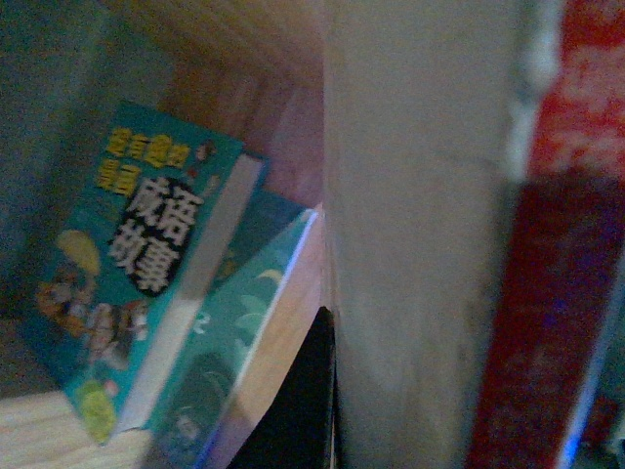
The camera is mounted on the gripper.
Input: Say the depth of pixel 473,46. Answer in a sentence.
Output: Seen from the camera, pixel 473,46 lies at a depth of 2.2 inches.
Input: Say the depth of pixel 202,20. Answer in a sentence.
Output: Seen from the camera, pixel 202,20 lies at a depth of 11.1 inches.
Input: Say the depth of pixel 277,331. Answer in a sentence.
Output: Seen from the camera, pixel 277,331 lies at a depth of 11.3 inches.
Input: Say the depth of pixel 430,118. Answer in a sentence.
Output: Seen from the camera, pixel 430,118 lies at a depth of 2.4 inches.
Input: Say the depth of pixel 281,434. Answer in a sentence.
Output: Seen from the camera, pixel 281,434 lies at a depth of 2.4 inches.
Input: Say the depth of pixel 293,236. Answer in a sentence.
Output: Seen from the camera, pixel 293,236 lies at a depth of 11.4 inches.
